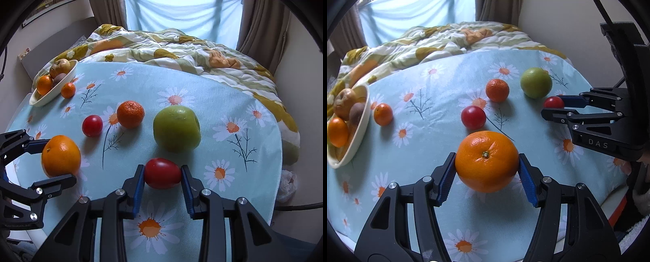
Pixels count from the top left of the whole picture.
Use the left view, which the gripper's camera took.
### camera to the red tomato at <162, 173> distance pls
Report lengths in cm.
10.5

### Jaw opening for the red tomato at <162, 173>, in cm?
3.4

